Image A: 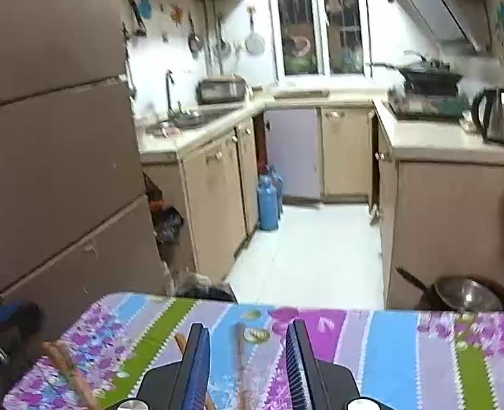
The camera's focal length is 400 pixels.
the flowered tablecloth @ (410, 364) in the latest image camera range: 0.48 m.
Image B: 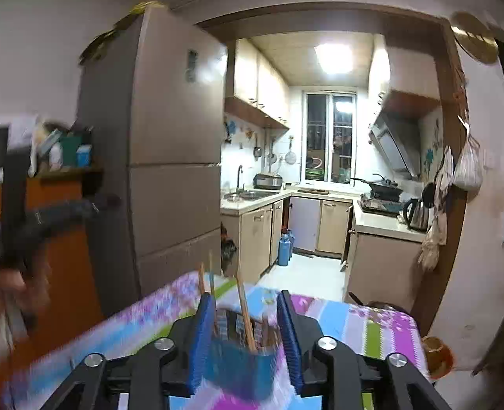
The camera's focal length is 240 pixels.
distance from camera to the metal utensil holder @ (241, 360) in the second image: 0.30 m.
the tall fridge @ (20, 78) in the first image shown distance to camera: 0.69 m.
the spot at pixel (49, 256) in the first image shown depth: 0.80 m.
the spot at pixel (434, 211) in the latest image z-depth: 1.08 m.
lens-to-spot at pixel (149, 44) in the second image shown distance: 0.72 m.
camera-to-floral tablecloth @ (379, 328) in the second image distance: 0.52 m.
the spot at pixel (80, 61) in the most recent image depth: 0.94 m.
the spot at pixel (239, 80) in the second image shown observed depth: 1.84 m.
